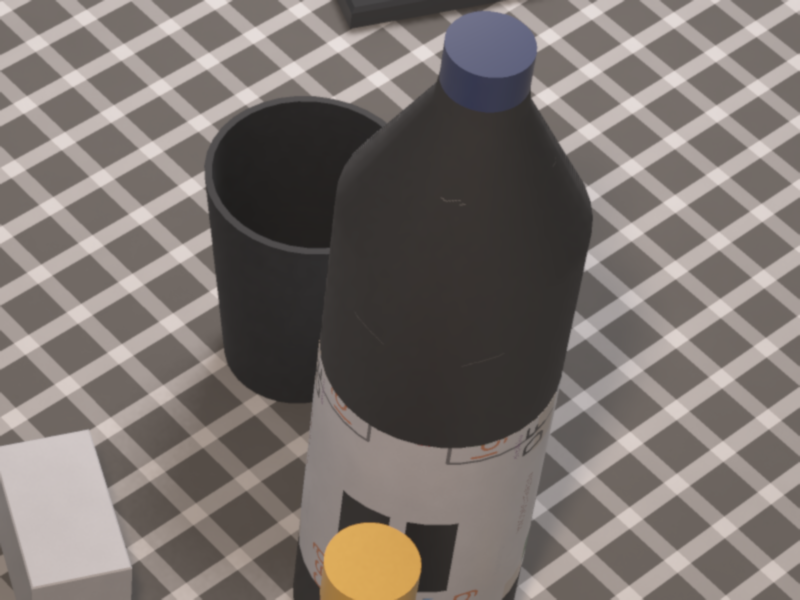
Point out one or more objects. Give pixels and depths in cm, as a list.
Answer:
- bottle (447, 322): 98.7 cm

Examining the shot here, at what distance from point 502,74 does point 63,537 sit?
29.7cm

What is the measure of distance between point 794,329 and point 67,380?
0.316 meters

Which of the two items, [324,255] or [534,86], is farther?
[534,86]

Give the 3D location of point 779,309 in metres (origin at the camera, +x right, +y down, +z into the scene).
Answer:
(0.166, 0.004, 1.301)

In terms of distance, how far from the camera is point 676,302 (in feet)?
4.259

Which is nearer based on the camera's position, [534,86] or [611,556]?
[611,556]

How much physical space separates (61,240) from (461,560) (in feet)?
0.936

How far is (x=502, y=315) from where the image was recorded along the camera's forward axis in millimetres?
987

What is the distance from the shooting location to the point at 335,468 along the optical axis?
107.7 cm

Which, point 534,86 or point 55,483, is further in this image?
point 534,86

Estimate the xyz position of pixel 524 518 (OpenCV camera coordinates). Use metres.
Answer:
(0.046, 0.082, 1.107)

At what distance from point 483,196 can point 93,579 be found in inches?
9.97

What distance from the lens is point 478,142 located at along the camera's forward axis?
0.959 meters

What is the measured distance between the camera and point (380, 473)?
1058 millimetres

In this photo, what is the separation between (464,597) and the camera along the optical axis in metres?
1.116

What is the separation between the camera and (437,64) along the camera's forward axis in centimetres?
137.9

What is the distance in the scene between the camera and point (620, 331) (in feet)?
4.215
